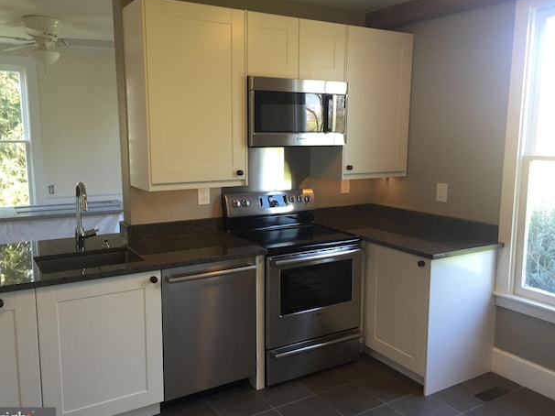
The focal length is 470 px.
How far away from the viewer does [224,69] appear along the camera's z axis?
8.72 feet

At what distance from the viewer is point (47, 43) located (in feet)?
14.4

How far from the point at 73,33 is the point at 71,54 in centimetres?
72

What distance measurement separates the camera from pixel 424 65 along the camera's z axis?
3275 millimetres

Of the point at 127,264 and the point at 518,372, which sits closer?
the point at 127,264

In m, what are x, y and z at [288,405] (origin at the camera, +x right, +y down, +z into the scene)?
(0.06, 1.10, 2.61)

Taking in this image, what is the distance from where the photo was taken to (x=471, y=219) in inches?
120

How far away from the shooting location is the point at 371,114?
10.7ft

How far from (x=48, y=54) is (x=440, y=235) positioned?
150 inches

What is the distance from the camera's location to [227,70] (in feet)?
8.75

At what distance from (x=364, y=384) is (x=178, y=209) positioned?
157cm

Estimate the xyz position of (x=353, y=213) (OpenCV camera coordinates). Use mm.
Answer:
(602, 47, 3715)

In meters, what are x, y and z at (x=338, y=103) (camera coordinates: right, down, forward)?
(0.39, -0.67, 3.04)

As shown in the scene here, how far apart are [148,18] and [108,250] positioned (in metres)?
1.27

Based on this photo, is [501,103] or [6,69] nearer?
[501,103]

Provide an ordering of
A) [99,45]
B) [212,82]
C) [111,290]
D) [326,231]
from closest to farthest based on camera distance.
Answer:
1. [111,290]
2. [212,82]
3. [326,231]
4. [99,45]

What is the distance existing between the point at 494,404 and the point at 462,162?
57.7 inches

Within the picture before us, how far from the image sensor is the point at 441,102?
3186 millimetres

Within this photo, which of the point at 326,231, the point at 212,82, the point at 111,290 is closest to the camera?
the point at 111,290

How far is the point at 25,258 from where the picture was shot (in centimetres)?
245

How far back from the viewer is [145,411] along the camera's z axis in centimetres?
249

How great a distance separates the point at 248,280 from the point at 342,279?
0.67 m

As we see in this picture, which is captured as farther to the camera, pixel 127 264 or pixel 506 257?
pixel 506 257
